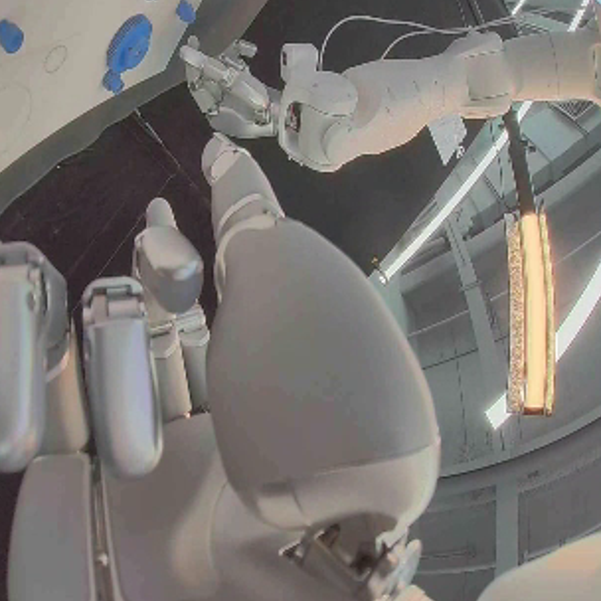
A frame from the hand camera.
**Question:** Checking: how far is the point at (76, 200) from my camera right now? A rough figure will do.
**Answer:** The image puts the point at (76, 200) at a depth of 57 centimetres.

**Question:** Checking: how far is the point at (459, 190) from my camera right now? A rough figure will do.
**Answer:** The image puts the point at (459, 190) at a depth of 211 centimetres.

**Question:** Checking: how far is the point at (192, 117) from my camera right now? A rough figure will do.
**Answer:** The image puts the point at (192, 117) at a depth of 86 centimetres.

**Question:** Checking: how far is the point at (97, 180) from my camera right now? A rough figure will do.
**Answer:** The image puts the point at (97, 180) at a depth of 64 centimetres.

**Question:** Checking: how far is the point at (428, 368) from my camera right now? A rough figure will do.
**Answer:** The image puts the point at (428, 368) at a depth of 266 centimetres.

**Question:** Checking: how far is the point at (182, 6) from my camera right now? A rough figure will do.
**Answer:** The image puts the point at (182, 6) at a depth of 22 centimetres.

